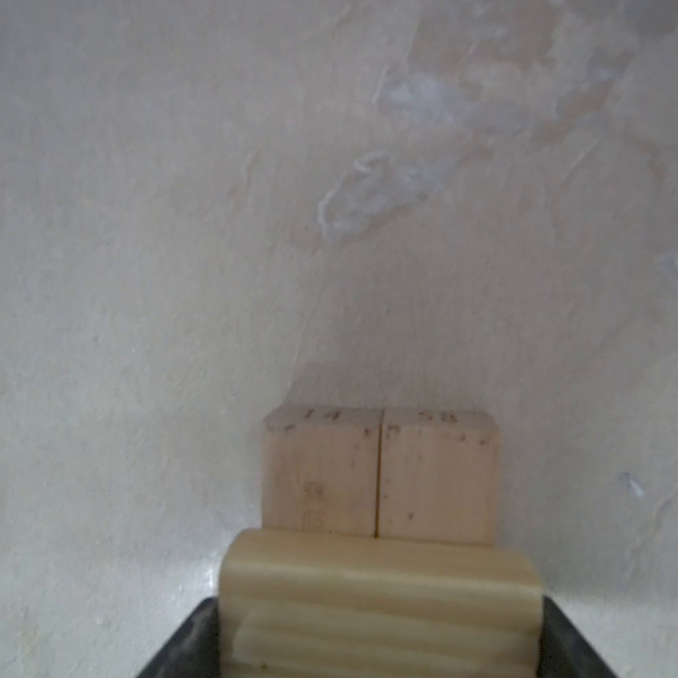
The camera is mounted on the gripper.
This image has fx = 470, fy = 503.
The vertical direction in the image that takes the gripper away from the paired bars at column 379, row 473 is down.
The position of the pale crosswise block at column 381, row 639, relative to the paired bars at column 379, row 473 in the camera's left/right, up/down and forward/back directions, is 0 mm to the right, 26 mm down and 11 mm back.
